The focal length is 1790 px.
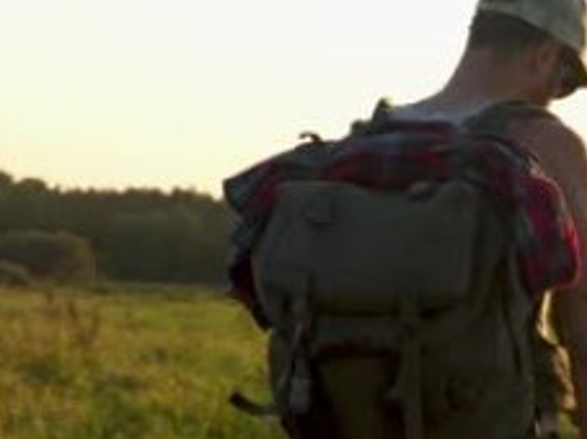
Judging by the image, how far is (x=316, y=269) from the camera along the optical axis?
3.26 metres

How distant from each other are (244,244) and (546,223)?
634mm

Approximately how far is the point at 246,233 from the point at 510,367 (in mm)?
601

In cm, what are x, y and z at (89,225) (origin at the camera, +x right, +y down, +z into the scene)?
(-804, 29, 7232)

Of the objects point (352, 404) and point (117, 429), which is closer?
point (352, 404)

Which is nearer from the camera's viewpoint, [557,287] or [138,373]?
[557,287]

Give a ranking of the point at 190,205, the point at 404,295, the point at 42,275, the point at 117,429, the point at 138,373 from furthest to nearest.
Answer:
the point at 190,205 → the point at 42,275 → the point at 138,373 → the point at 117,429 → the point at 404,295

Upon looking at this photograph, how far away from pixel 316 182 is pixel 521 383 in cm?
53

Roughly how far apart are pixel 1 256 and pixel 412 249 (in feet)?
192

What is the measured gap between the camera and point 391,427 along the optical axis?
3.26m

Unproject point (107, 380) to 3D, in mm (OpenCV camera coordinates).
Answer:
(-1771, 1550, 17339)

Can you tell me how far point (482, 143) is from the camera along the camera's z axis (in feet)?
10.7

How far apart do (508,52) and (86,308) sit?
2786cm

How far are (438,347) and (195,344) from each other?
66.8ft

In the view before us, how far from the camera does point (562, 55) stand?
3.45m

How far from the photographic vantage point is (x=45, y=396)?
15385 mm

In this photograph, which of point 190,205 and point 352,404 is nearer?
point 352,404

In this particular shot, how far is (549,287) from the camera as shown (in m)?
3.24

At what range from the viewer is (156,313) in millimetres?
35280

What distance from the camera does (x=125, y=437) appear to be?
13.9 m

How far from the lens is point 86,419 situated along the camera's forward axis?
1426 cm

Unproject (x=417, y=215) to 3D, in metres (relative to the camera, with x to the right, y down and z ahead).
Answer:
(0.22, -0.01, 3.20)

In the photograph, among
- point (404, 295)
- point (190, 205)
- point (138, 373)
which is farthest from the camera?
point (190, 205)
